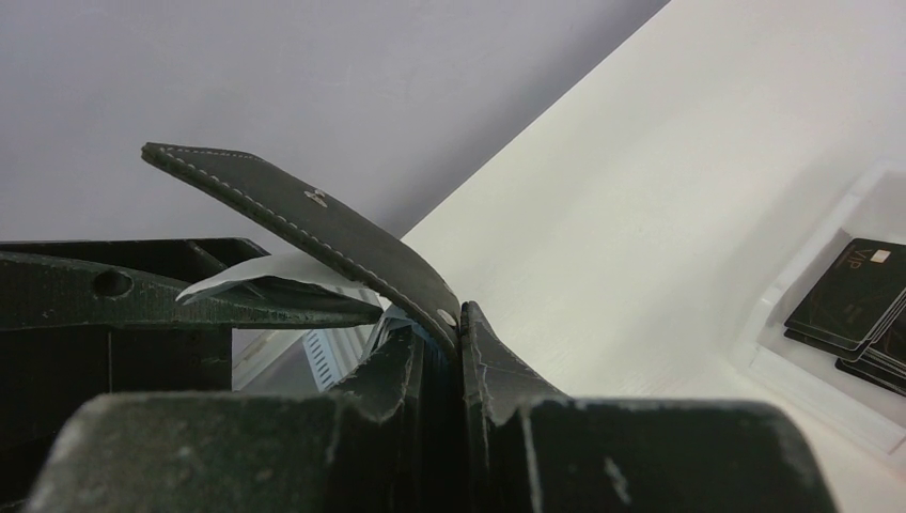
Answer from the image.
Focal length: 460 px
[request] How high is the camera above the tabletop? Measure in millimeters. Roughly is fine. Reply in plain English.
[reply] The lens's height over the tabletop is 449 mm.
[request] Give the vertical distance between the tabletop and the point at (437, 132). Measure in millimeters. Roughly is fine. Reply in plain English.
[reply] Relative to the tabletop, the height of the point at (437, 132) is 61 mm.
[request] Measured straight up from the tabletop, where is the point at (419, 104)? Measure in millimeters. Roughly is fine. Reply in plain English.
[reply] The point at (419, 104) is 112 mm above the tabletop.
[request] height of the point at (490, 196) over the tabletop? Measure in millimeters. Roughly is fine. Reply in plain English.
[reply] The point at (490, 196) is 0 mm above the tabletop.
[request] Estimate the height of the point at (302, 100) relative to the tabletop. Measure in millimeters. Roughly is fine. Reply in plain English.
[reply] Measured up from the tabletop, the point at (302, 100) is at 216 mm.
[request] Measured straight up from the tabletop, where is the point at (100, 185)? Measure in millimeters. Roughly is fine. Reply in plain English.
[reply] Relative to the tabletop, the height of the point at (100, 185) is 297 mm.
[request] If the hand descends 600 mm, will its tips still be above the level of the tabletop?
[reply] no
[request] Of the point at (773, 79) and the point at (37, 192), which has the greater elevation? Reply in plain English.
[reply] The one that's higher is the point at (37, 192).
